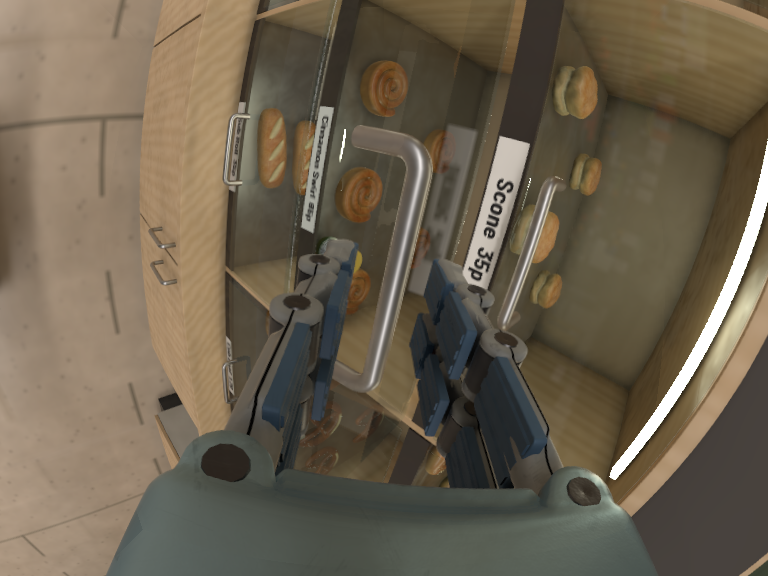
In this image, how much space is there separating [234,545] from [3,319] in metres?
1.655

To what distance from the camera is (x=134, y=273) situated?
4.071 ft

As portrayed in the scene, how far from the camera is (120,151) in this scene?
1000 mm

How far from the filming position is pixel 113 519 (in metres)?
1.488

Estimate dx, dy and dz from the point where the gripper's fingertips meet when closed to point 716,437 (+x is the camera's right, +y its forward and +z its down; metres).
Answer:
(0.325, 0.071, 0.134)

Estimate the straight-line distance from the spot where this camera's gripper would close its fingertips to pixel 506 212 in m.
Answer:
0.248

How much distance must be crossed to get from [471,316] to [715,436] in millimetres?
343

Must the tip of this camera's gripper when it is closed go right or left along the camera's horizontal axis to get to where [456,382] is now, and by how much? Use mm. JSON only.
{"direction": "right", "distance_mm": 26}

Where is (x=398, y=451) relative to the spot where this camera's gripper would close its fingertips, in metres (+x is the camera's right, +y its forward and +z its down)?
(0.049, 0.991, 0.548)

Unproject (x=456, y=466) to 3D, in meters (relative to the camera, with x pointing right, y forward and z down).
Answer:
(0.022, 0.100, 0.055)

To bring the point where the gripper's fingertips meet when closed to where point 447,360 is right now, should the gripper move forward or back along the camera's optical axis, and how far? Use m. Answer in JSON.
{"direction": "back", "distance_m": 0.035}

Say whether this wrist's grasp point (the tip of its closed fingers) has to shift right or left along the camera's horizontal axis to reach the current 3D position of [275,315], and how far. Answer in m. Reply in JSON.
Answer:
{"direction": "left", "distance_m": 0.029}

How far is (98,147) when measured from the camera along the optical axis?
3.041 ft

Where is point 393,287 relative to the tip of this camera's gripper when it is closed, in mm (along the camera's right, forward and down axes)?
(4, 28, -13)

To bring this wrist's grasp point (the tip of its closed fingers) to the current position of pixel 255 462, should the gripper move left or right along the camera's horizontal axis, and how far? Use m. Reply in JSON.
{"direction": "left", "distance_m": 0.020}

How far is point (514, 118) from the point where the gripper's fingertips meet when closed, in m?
0.280

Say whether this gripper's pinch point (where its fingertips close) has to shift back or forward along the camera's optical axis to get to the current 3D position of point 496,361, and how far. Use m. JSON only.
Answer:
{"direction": "back", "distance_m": 0.056}

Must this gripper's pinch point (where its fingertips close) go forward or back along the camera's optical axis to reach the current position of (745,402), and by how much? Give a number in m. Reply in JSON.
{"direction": "forward", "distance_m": 0.050}

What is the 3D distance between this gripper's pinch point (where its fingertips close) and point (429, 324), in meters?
0.023

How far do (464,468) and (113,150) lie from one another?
1.455m
